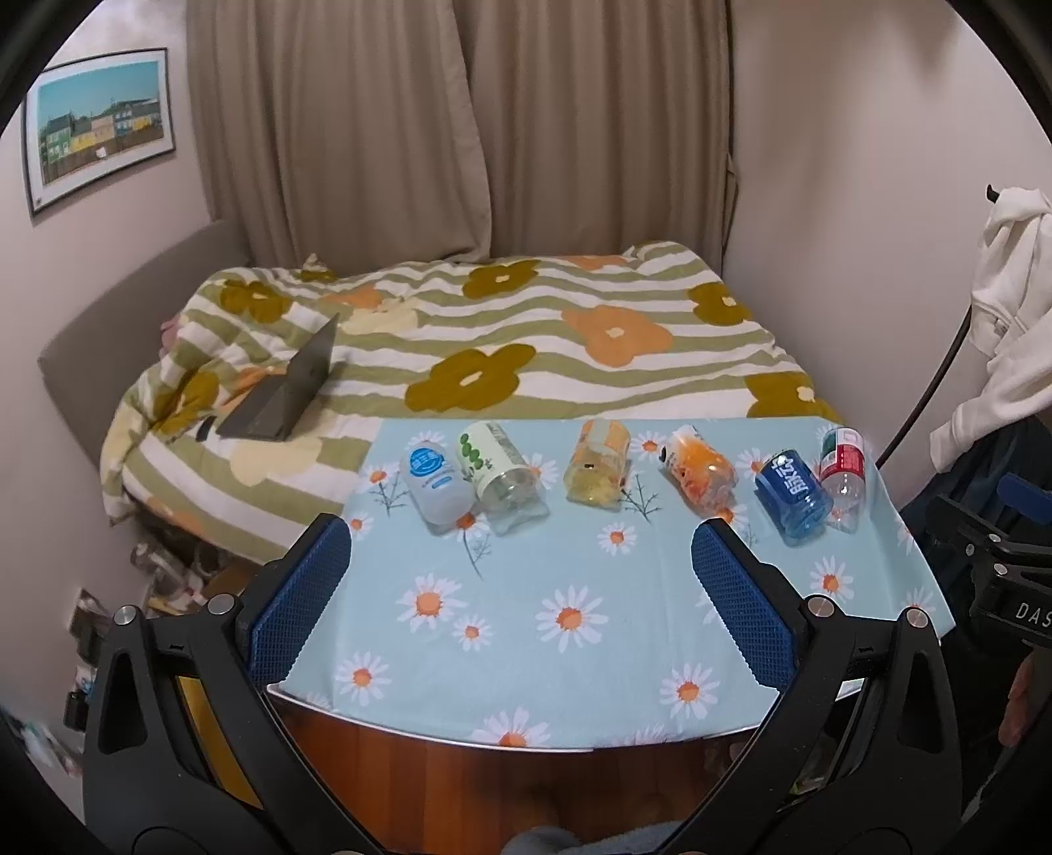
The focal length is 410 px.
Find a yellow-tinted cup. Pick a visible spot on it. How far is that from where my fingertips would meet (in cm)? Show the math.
Where the fingertips would meet: at (521, 508), depth ≈ 13.1 cm
Yellow-tinted cup: at (596, 464), depth ≈ 39.5 cm
Ahead = object depth - fingertip depth = 39.5 - 13.1 = 26.4 cm
Right of the fingertips ≈ 7.3 cm
Down from the fingertips ≈ 2.6 cm
Total distance = sqrt(ahead^2 + right^2 + down^2) = sqrt(26.4^2 + 7.3^2 + 2.6^2) = 27.5 cm
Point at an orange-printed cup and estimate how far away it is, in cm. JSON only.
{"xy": [701, 474], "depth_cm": 38.4}
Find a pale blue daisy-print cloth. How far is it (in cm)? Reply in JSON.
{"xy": [559, 592], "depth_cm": 34.8}
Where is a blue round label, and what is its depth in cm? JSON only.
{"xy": [427, 462], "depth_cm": 40.3}
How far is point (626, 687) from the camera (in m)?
0.269
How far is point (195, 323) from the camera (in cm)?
86.1
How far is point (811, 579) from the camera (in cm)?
31.6
